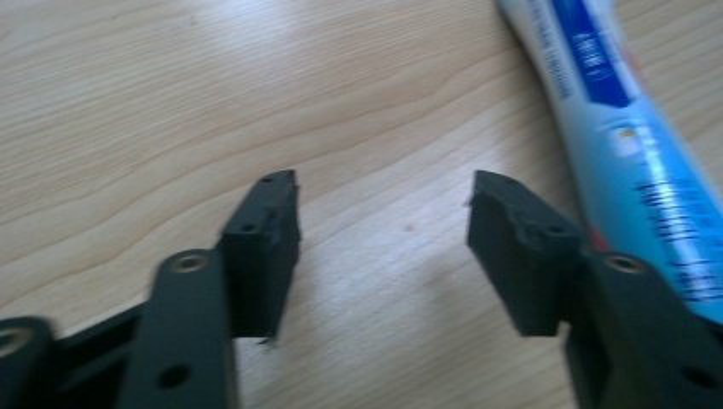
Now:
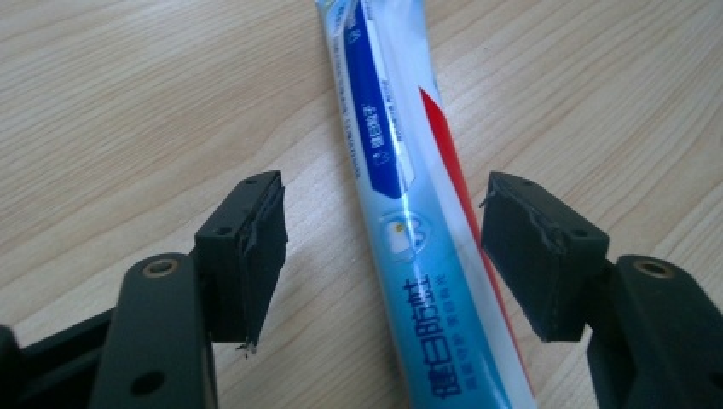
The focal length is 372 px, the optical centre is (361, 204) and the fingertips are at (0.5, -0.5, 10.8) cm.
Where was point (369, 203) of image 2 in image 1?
[581, 119]
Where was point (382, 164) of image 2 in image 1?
[601, 79]
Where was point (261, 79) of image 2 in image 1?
[440, 36]
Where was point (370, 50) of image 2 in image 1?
out of view
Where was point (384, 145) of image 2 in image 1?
[603, 63]
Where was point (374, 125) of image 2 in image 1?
[588, 48]
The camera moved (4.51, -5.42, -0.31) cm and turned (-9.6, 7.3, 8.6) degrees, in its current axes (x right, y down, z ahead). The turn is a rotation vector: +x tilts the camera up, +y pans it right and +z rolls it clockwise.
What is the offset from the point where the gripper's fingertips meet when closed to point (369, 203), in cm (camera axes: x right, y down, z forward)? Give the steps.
Same point in image 1: (581, 119)
Lens distortion: small
Corrected for the turn = (581, 119) rotated by (9.6, -7.3, -8.6) degrees = (513, 29)
Disparity in y = 29 - 203 = -174 px
Pixels from centre = 29 - 204 = -175 px
Depth = (focal length × move down - pixels from centre × move ahead) / disparity = (372 × (-5.42) - (-175) × (-0.31)) / (-174) = (-2016.24 - 54.25) / (-174) = -2070.49 / (-174) = 11.9 cm
Right of the camera = (x - centre x) × depth / focal length = (369 - 361) × 11.9 / 372 = 0.3 cm
Down from the camera = (y - centre y) × depth / focal length = (203 - 204) × 11.9 / 372 = 0.0 cm
From the fingertips = (right, down, depth) - fingertips = (0.3, 0.0, 11.9) - (0.5, -0.5, 10.8) = (-0.2, 0.5, 1.1) cm
Is that point where the fingertips would close? maybe
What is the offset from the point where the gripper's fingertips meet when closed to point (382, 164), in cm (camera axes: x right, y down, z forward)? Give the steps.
Same point in image 1: (601, 79)
Lens distortion: small
Corrected for the turn = (601, 79) rotated by (9.6, -7.3, -8.6) degrees = (529, -16)
Disparity in y = -16 - 164 = -180 px
Pixels from centre = -16 - 204 = -220 px
Depth = (focal length × move down - pixels from centre × move ahead) / disparity = (372 × (-5.42) - (-220) × (-0.31)) / (-180) = (-2016.24 - 68.2) / (-180) = -2084.44 / (-180) = 11.6 cm
Right of the camera = (x - centre x) × depth / focal length = (382 - 361) × 11.6 / 372 = 0.7 cm
Down from the camera = (y - centre y) × depth / focal length = (164 - 204) × 11.6 / 372 = -1.2 cm
From the fingertips = (right, down, depth) - fingertips = (0.7, -1.2, 11.6) - (0.5, -0.5, 10.8) = (0.2, -0.7, 0.8) cm
Is that point where the fingertips would close? maybe
